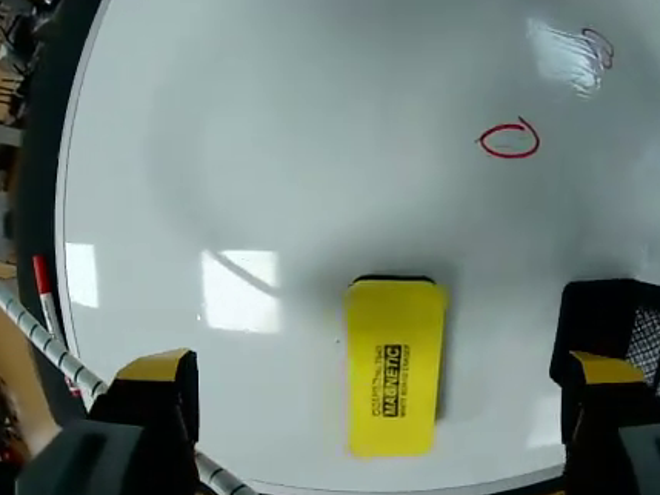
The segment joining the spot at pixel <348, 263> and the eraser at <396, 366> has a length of 6.3 centimeters.
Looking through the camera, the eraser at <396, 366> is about 16.0 centimeters away.
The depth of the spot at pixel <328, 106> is 17.9 centimeters.
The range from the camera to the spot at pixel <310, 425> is 19.7 centimeters.
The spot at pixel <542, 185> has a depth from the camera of 16.4 centimeters.
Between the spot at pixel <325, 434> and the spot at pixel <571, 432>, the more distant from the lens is the spot at pixel <325, 434>.
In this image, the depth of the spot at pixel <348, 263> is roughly 18.4 centimeters.
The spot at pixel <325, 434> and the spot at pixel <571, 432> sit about 17.2 centimeters from each other.
